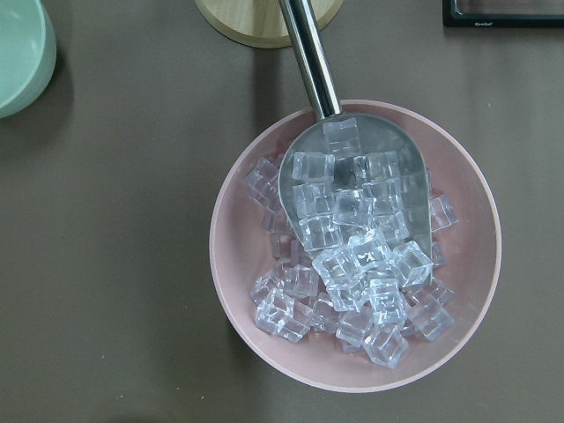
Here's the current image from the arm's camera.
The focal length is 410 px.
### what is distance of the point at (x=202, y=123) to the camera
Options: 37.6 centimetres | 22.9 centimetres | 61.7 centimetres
37.6 centimetres

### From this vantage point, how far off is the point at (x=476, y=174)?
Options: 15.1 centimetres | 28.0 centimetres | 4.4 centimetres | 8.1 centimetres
28.0 centimetres

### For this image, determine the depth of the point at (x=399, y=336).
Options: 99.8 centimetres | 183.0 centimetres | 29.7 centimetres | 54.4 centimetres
29.7 centimetres

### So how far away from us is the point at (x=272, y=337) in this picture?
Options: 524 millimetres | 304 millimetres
304 millimetres

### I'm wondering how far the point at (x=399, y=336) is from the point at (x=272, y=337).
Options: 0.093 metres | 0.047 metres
0.093 metres

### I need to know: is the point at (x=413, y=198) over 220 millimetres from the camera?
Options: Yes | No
Yes

